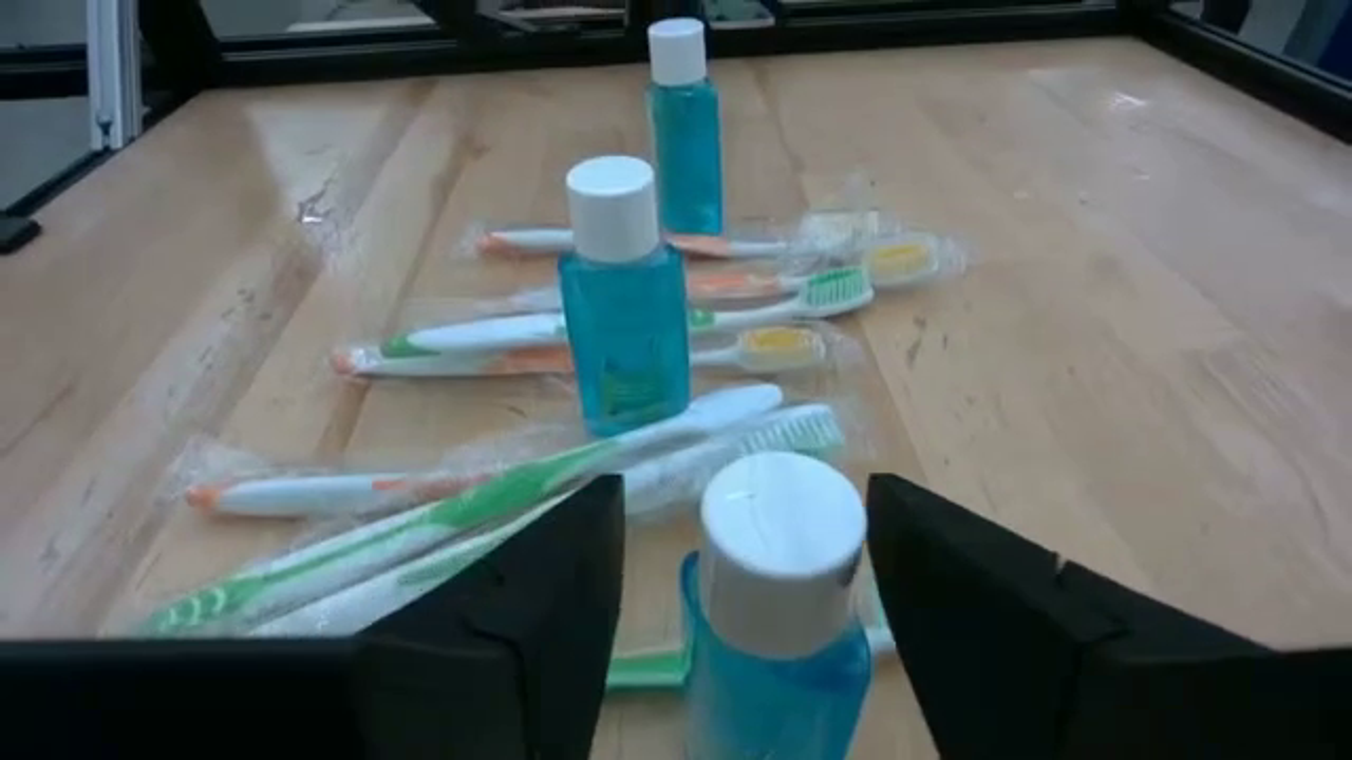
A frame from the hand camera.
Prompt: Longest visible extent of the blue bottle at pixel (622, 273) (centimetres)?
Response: Somewhere around 7.8 centimetres.

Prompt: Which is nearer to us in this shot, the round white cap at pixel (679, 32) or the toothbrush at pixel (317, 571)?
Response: Should be the toothbrush.

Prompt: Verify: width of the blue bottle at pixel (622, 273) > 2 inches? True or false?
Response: False

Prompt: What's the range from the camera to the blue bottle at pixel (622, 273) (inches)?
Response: About 7.1 inches from the camera.

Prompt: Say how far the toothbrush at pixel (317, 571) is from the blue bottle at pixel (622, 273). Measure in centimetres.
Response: Approximately 11.5 centimetres.

